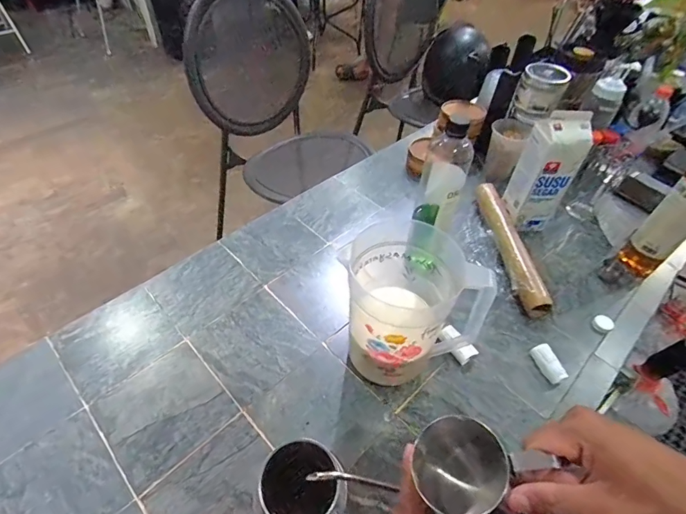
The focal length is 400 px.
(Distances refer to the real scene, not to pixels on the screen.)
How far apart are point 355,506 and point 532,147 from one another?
63.1 centimetres

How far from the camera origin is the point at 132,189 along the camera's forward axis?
7.686ft

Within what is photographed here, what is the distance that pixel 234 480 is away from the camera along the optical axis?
489 mm

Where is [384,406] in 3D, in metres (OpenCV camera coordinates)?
(0.059, 0.209, 0.554)

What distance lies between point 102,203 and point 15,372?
1.995 meters

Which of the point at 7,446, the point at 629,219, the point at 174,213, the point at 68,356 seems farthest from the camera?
the point at 174,213

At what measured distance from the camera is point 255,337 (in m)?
0.619

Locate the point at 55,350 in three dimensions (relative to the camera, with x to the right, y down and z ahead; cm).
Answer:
(-43.7, 14.2, 60.1)

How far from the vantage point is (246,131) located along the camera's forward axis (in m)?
1.230

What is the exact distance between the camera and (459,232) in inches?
31.05

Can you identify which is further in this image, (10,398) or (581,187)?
(581,187)

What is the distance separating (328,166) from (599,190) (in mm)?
931

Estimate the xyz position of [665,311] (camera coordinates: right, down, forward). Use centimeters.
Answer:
(108.0, 18.2, 132.4)

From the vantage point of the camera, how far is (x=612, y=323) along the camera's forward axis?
64.9 cm

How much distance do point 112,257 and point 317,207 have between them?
1622mm

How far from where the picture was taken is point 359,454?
0.510m

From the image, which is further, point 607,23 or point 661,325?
point 661,325

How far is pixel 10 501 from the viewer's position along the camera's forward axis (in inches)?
18.38

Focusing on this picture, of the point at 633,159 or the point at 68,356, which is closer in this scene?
the point at 68,356

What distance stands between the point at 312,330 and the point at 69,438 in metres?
0.351

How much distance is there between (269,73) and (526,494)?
1281 millimetres

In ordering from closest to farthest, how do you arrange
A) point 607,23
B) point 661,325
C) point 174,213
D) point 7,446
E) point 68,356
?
point 7,446 < point 68,356 < point 607,23 < point 661,325 < point 174,213

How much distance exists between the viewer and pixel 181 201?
6.957ft
